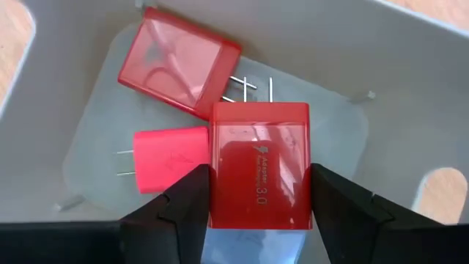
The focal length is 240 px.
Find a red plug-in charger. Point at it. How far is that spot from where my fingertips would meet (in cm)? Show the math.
Where the fingertips would meet: pixel (258, 173), depth ≈ 10.9 cm
Red plug-in charger: pixel (259, 130), depth ≈ 9.9 cm
Ahead = object depth - fingertip depth = 9.9 - 10.9 = -1.0 cm
Right of the fingertips ≈ -0.1 cm
Down from the fingertips ≈ -1.9 cm
Straight-line distance = sqrt(ahead^2 + right^2 + down^2) = sqrt((-1.0)^2 + (-0.1)^2 + (-1.9)^2) = 2.1 cm
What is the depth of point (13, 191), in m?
0.119
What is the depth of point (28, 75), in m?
0.115
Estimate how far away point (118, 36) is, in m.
0.148
